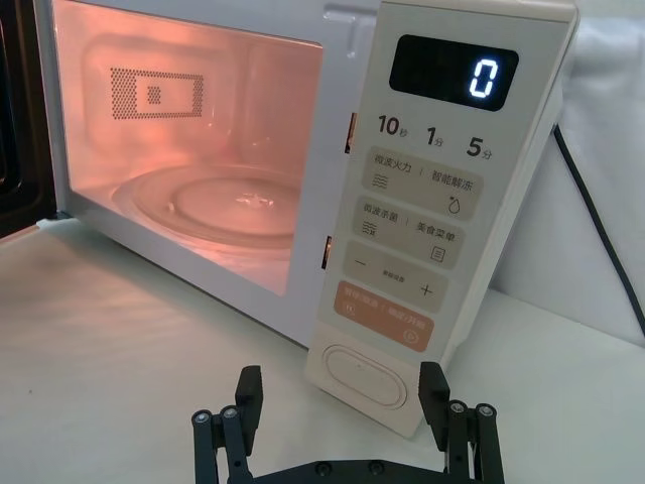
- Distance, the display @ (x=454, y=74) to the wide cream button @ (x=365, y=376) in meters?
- Roughly 0.175 m.
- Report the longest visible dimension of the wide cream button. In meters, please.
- 0.058 m or so.
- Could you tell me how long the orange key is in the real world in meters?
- About 0.059 m, I think.
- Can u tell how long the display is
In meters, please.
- It's about 0.053 m long.
